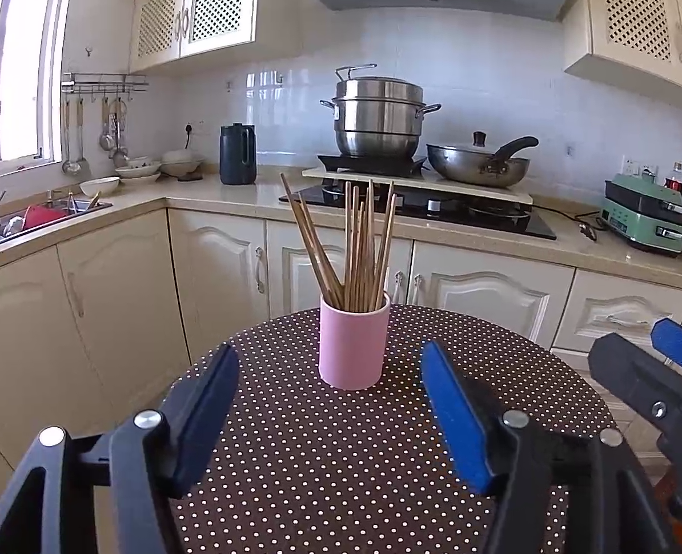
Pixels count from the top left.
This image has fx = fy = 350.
(1) Can you tell how far the pan located at 478,160 is from the camera?
Solution: roughly 82.9 cm
(2) Out of pixel 229,91 and the steel pot located at 379,117, which one is the farther away?
Solution: pixel 229,91
(3) Depth to the pink cup located at 355,341, please.
Solution: roughly 38.9 cm
(4) What is the depth value of the round desk located at 361,477?
Solution: roughly 29.9 cm
